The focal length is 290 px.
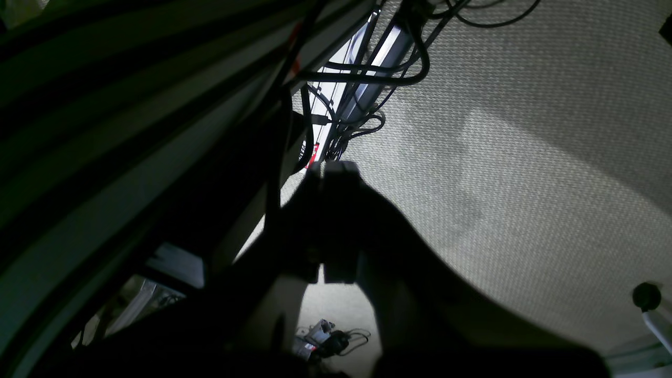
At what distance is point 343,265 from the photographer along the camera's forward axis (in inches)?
3.95

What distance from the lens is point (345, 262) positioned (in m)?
0.100
